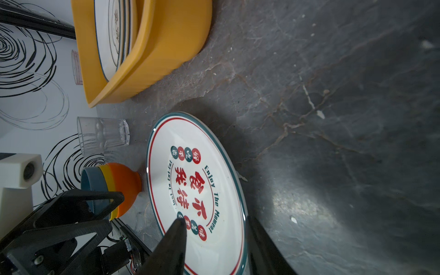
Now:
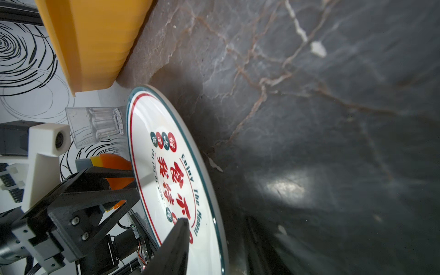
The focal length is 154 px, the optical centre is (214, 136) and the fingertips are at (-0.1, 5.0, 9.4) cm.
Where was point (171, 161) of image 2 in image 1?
[192, 171]
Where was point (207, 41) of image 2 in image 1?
[244, 91]
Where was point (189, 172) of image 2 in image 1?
[211, 180]
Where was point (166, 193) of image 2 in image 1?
[180, 199]
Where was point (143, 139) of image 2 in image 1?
[163, 151]
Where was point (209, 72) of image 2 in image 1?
[243, 111]
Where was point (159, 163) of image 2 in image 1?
[176, 173]
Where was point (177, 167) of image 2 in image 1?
[198, 176]
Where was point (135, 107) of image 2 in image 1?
[163, 126]
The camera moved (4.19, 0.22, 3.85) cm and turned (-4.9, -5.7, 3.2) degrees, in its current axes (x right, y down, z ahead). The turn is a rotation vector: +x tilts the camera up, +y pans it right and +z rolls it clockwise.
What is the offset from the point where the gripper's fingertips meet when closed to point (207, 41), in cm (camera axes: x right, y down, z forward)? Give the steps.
Same point in image 1: (244, 91)
Lens distortion: small
Without the rotation = (244, 91) rotated by (4.9, 5.7, -3.2) degrees = (258, 73)
Parallax in x = 258 - 207 = 51 px
Pixels from centre = 258 - 214 = 44 px
Depth = (focal length * move right - pixels from centre * move ahead) / parallax = (154 * 4.19 - 44 * 3.85) / 51 = (645.26 - 169.4) / 51 = 475.86 / 51 = 9.3 cm
Right of the camera ~ -0.4 cm
Down from the camera ~ -5.4 cm
From the fingertips = (right, down, depth) - fingertips = (-0.4, -5.4, 9.3) - (-0.1, 5.0, 9.4) = (-0.3, -10.4, -0.1) cm
If I closed now, would that point be between the fingertips? no
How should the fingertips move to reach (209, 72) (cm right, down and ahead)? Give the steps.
Same point in image 1: (243, 111)
Lens distortion: small
Without the rotation = (243, 111) rotated by (4.9, 5.7, -3.2) degrees = (258, 94)
Parallax in x = 258 - 209 = 49 px
Pixels from centre = 258 - 214 = 44 px
Depth = (focal length * move right - pixels from centre * move ahead) / parallax = (154 * 4.19 - 44 * 3.85) / 49 = (645.26 - 169.4) / 49 = 475.86 / 49 = 9.7 cm
Right of the camera ~ -0.3 cm
Down from the camera ~ -3.8 cm
From the fingertips = (right, down, depth) - fingertips = (-0.3, -3.8, 9.7) - (-0.1, 5.0, 9.4) = (-0.2, -8.8, 0.3) cm
If I closed now, would that point be between the fingertips? no
